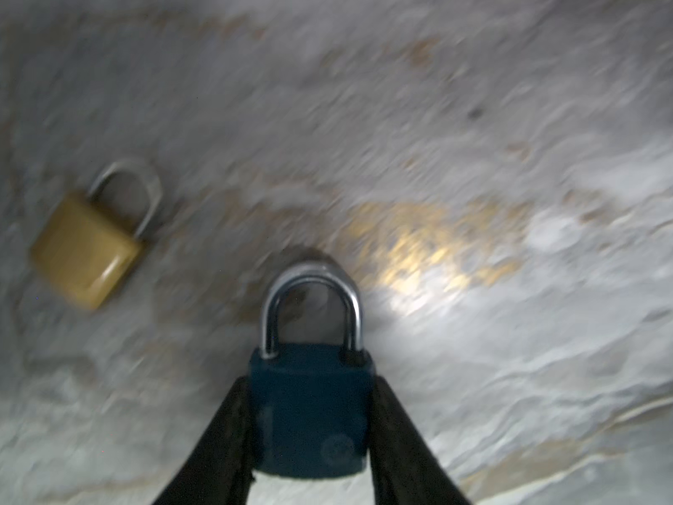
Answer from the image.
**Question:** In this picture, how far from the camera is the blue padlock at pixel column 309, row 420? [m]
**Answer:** 0.083 metres

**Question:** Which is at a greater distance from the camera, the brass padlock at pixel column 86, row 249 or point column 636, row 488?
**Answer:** point column 636, row 488

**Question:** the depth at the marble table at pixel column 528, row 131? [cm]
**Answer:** 8.6 centimetres

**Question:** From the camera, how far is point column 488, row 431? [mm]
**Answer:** 107 millimetres

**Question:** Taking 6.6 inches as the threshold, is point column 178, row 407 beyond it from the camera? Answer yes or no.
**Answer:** no

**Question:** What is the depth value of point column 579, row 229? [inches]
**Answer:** 3.7 inches

